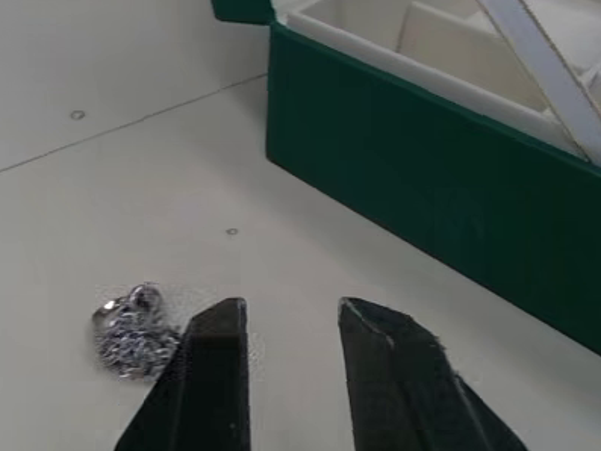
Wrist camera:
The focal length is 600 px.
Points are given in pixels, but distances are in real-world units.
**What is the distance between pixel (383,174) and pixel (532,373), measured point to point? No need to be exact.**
Roughly 3 inches.

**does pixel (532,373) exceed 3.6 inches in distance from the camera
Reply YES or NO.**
YES.

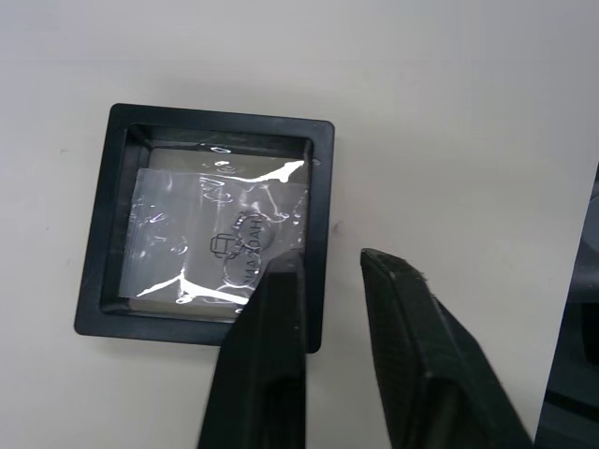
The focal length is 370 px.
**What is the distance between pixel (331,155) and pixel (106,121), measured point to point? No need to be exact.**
Roughly 3 inches.

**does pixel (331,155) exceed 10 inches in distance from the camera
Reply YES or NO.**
NO.

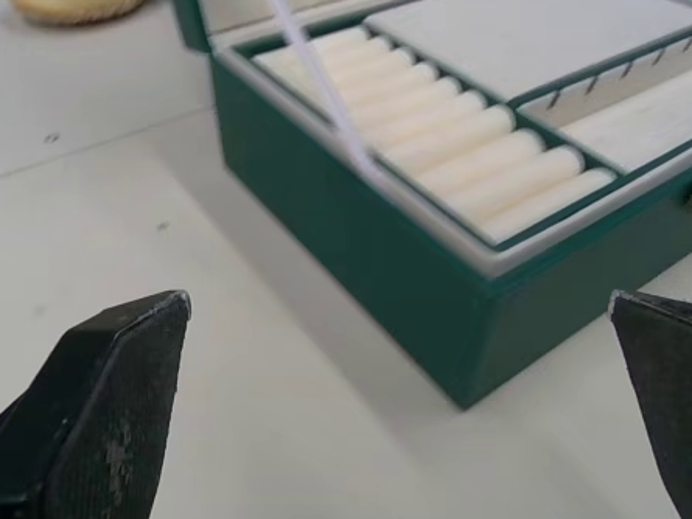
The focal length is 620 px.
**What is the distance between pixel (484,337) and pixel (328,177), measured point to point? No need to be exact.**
Roughly 3 inches.

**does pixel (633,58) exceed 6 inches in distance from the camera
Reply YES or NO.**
YES.

